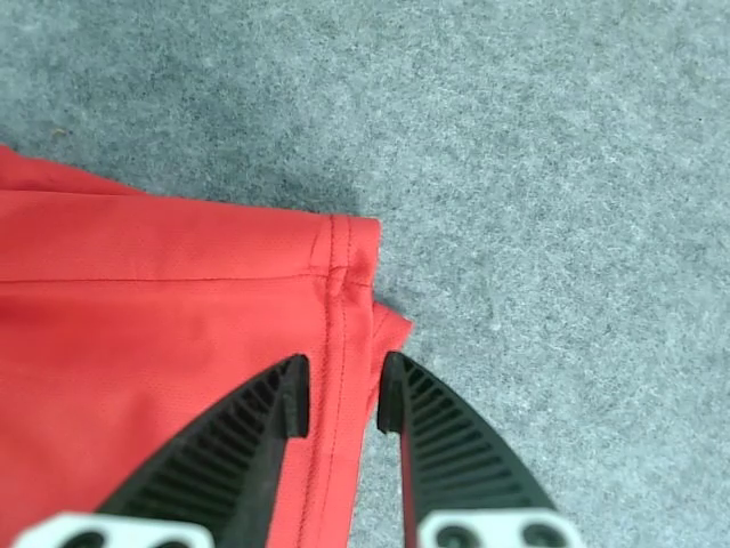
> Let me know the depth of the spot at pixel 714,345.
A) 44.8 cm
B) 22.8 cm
B)
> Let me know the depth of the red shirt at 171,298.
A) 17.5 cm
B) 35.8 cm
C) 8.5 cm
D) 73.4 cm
A)
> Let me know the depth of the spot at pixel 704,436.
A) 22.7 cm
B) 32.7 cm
A)
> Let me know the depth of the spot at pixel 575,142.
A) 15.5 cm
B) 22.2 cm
B)
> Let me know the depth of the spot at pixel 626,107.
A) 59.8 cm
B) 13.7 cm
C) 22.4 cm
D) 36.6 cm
C)
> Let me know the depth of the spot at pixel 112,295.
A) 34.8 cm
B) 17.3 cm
B)
